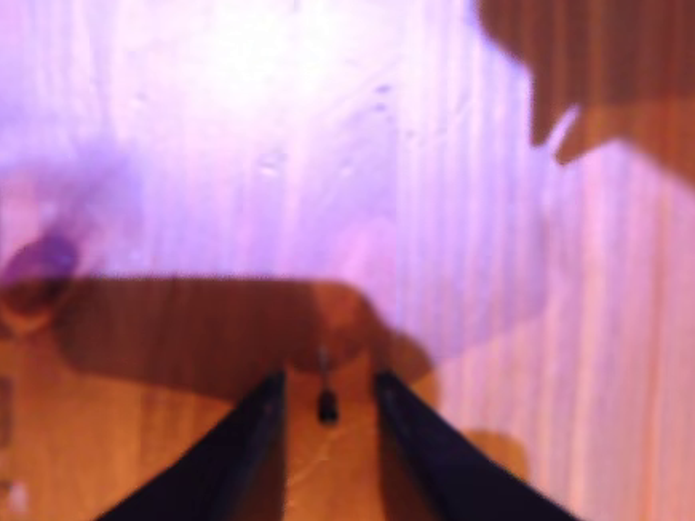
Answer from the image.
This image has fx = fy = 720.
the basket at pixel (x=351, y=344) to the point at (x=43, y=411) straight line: Not in this picture
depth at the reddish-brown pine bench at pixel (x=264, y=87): 5.0 inches
